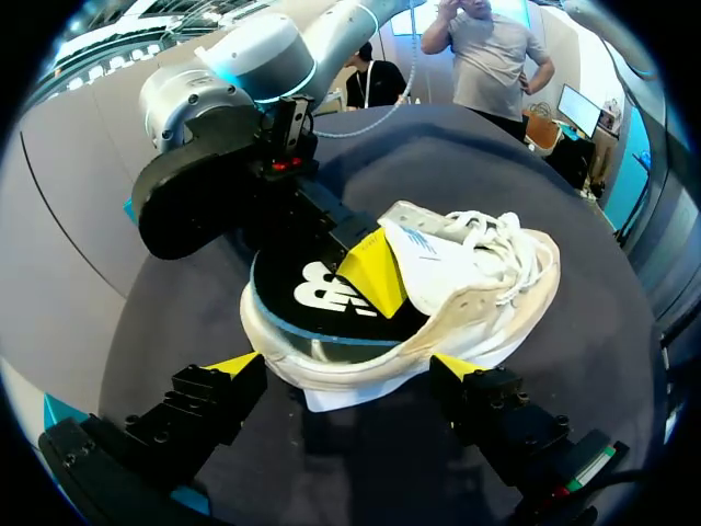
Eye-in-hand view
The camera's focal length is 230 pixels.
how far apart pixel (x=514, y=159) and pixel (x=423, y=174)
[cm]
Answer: 25
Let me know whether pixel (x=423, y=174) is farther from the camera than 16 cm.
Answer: Yep
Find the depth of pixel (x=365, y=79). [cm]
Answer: 117
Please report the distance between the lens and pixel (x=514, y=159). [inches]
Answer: 15
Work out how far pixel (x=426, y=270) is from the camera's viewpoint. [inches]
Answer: 4
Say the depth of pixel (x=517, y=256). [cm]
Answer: 13
